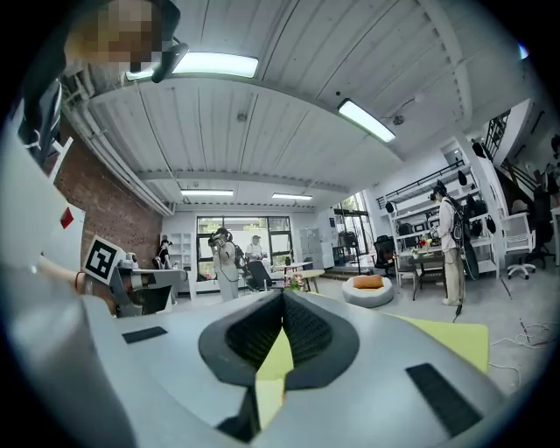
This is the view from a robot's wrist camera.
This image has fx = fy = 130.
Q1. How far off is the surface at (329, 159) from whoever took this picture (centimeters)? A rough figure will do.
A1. 258 centimeters from the camera.

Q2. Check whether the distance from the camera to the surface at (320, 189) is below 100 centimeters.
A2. No.

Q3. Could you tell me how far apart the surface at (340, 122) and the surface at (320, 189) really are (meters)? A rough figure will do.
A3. Somewhere around 2.19 meters.

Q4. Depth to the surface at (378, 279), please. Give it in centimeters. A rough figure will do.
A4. It's about 191 centimeters away.

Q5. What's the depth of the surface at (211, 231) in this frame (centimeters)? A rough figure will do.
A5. The camera is 414 centimeters from the surface at (211, 231).

